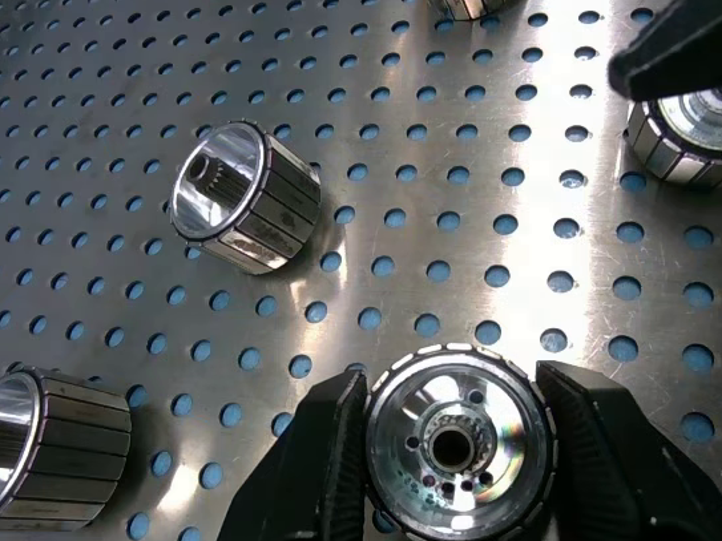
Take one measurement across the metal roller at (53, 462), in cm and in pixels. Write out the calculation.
Actual size ≈ 3.8 cm
Edge pixels: (53, 372), (53, 529)
Size in pixels = 529 - 372 = 157 px
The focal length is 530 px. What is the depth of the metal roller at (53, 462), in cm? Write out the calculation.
Distance from the camera = focal length × actual size / size in pixels = 530 × 3.8 / 157 = 12.8 cm
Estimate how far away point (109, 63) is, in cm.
21.4
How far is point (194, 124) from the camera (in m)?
0.19
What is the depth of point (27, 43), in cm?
23.5
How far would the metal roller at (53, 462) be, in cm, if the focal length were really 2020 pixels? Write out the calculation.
Distance from the camera = focal length × actual size / size in pixels = 2020 × 3.8 / 157 = 48.9 cm
